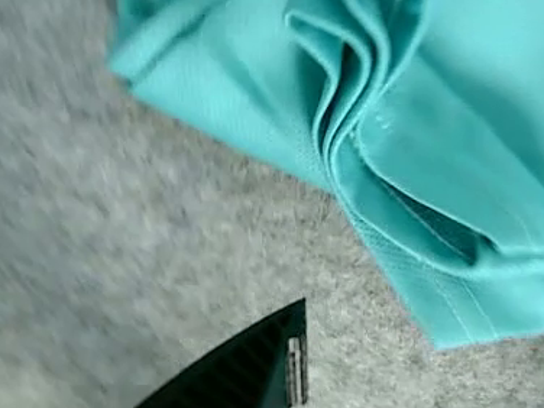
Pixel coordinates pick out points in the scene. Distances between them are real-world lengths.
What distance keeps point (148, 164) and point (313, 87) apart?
0.056 m

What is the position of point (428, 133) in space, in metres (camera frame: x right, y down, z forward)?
(0.041, -0.019, 0.170)

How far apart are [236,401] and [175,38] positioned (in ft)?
0.307

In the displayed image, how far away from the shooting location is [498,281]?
182 mm

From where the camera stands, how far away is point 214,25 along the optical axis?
159mm

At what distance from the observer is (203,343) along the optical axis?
22.7 centimetres

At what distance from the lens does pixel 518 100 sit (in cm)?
16.6

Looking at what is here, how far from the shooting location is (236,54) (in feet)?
0.531

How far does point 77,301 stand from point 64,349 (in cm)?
2.3

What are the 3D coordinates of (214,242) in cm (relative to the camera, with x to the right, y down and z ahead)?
(-1.7, 1.2, 20.4)

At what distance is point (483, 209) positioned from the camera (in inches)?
6.71

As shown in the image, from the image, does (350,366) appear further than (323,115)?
Yes

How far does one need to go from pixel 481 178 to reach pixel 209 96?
0.074m

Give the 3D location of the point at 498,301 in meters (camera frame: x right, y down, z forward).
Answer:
(0.066, 0.029, 0.187)

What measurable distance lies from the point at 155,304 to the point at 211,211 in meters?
0.043

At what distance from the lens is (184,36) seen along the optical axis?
16.1 centimetres

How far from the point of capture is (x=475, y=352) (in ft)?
0.701

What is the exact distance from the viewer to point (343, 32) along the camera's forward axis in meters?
0.147

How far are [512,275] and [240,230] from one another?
0.265ft
